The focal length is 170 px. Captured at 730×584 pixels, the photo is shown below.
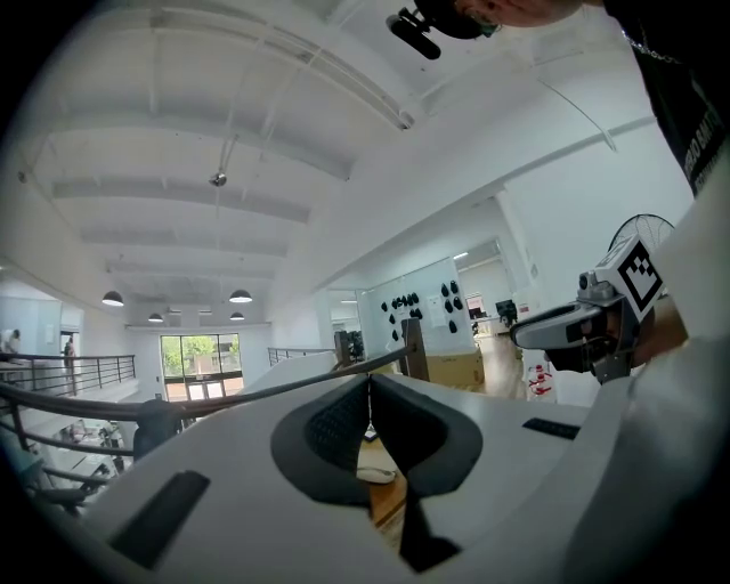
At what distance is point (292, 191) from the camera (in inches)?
103.41

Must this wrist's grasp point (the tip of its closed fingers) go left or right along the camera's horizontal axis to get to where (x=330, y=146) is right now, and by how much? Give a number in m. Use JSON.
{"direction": "left", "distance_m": 0.495}

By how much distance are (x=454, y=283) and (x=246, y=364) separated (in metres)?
6.692

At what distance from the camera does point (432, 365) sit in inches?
112.05

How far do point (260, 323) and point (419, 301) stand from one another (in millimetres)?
5579

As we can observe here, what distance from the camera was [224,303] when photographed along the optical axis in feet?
15.756

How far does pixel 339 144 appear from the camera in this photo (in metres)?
1.909

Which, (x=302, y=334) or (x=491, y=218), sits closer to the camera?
(x=491, y=218)

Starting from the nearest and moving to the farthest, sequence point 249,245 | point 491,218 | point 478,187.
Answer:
1. point 478,187
2. point 491,218
3. point 249,245

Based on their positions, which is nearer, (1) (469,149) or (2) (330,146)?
(1) (469,149)

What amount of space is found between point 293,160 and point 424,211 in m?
2.007

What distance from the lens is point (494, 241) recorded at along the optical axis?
261.2cm

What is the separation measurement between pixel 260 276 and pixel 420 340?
5034 mm

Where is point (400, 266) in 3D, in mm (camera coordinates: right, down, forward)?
(823, -574, 3994)

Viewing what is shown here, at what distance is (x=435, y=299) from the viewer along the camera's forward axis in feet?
10.996

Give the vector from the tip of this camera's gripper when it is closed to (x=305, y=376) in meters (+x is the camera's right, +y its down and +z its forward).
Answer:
(-0.847, 1.141, 2.052)

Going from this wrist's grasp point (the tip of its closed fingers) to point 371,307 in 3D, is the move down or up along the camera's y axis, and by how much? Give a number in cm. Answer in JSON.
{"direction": "down", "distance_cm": 40.4}

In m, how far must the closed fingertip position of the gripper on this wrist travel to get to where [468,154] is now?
1.801

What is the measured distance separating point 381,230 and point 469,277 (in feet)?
18.180

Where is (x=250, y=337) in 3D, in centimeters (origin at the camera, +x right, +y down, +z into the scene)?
(-406.4, 163.7, 530.1)

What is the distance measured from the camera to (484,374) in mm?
2460

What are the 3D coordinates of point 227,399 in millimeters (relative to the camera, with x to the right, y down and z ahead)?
(-628, 497, 579)

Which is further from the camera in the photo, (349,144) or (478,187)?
(349,144)

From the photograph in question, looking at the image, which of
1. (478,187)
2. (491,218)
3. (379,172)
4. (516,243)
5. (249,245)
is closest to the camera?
(478,187)

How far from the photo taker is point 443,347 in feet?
10.460

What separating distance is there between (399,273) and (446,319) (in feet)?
4.990

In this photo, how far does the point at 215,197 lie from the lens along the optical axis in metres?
2.126
